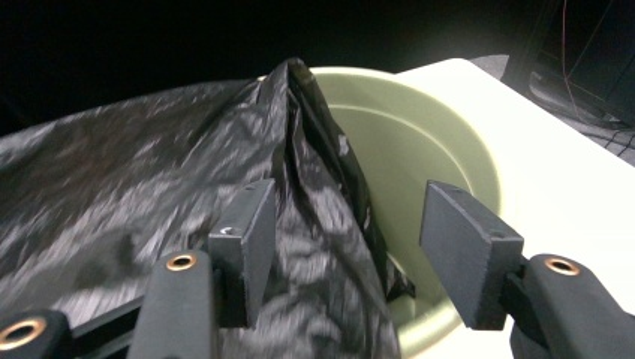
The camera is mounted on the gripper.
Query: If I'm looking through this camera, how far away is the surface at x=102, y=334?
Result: 6.1 centimetres.
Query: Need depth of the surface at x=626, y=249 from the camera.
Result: 33.6 centimetres.
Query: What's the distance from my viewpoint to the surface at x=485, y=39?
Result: 137.4 centimetres.
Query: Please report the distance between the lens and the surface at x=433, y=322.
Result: 12.0 centimetres.
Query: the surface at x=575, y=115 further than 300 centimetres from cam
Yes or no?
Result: No.
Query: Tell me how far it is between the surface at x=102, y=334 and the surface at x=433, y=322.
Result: 10.5 centimetres.
